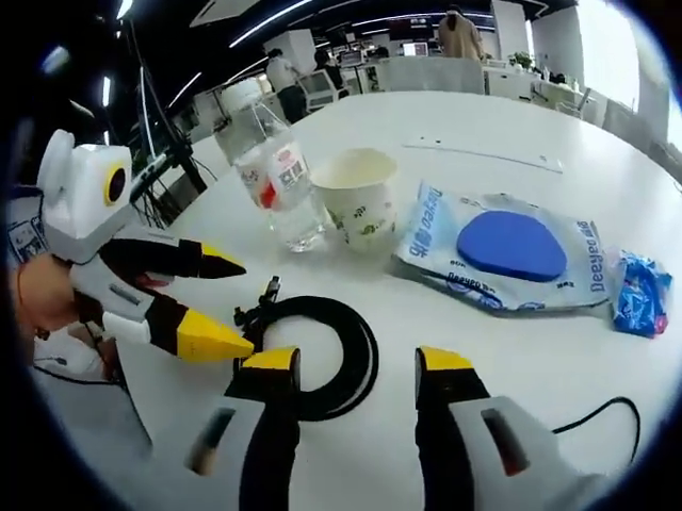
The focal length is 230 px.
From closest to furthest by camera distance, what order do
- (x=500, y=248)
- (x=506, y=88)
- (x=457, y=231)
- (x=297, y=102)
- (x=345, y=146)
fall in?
(x=500, y=248)
(x=457, y=231)
(x=345, y=146)
(x=506, y=88)
(x=297, y=102)

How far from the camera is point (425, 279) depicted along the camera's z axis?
180 millimetres

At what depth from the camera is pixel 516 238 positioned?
0.540ft

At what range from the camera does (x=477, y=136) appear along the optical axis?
0.345m

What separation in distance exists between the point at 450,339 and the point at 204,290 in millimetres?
270

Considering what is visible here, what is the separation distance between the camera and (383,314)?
16.8cm

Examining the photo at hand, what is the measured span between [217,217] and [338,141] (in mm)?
289

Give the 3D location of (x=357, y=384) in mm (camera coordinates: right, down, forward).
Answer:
(3, 90, 127)

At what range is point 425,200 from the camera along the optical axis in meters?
0.205

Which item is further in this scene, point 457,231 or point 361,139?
point 361,139

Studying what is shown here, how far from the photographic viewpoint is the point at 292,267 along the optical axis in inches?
8.78

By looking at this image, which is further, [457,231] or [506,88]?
[506,88]

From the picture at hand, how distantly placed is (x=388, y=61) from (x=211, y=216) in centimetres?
101.3

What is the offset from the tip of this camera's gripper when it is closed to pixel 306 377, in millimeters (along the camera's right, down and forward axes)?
(-46, 41, 17)

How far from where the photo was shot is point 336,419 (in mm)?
118

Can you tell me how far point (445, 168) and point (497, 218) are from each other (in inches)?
5.14

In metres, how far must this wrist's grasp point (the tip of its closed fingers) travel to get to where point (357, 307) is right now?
0.051

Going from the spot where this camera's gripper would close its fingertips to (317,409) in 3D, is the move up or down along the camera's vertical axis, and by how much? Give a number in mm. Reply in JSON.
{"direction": "down", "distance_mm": 53}

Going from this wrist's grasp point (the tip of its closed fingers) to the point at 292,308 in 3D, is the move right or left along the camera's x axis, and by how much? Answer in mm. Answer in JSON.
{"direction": "left", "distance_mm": 62}

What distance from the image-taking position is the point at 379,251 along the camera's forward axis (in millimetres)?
212

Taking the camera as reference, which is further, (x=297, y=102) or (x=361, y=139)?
(x=297, y=102)

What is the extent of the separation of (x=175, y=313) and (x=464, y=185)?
1.023ft

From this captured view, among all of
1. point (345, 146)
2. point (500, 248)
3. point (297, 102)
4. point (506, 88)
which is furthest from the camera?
point (297, 102)

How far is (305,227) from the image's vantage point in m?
0.215

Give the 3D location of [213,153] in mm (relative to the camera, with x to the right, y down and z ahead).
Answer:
(-1209, -813, 1561)

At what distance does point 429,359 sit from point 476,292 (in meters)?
0.089

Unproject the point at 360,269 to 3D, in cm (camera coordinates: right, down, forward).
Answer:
(0.7, 2.0, 20.3)
